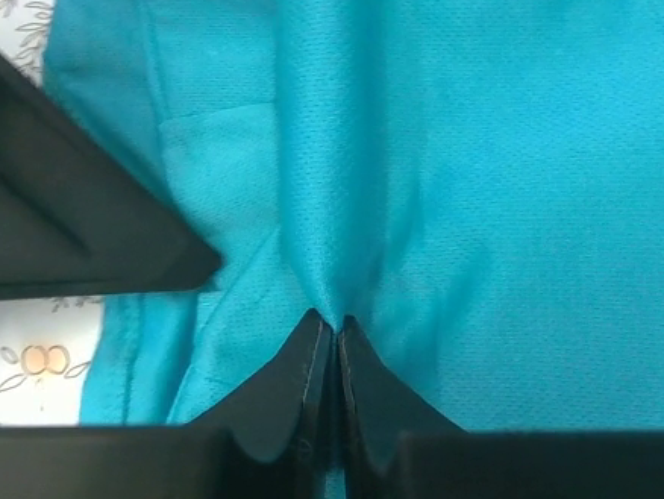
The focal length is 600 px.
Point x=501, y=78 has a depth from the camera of 16.6 cm.
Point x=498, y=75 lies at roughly 16.6 cm from the camera.
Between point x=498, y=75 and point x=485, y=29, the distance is 1.3 cm.
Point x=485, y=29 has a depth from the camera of 16.6 cm.
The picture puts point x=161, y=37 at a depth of 17.6 cm.
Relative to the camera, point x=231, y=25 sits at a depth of 17.1 cm.
